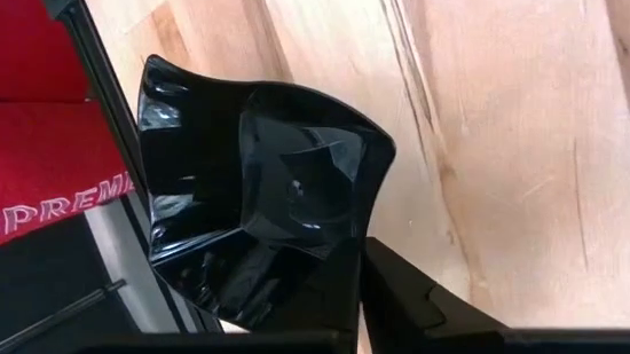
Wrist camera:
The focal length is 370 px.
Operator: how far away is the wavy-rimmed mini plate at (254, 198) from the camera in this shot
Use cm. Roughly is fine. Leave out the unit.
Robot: 12
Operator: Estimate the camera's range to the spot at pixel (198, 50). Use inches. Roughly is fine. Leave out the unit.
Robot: 6
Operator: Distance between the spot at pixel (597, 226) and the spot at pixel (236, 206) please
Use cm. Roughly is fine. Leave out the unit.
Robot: 10
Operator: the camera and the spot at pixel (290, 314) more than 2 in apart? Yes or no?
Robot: yes
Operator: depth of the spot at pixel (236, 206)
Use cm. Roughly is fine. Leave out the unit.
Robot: 12
